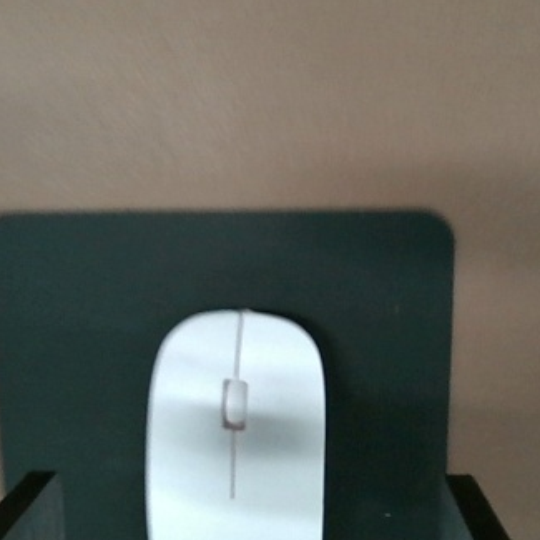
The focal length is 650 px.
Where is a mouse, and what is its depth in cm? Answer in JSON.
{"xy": [236, 421], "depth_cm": 21.1}
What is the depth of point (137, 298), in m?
0.22
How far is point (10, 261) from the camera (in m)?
0.23
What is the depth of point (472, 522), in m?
0.13
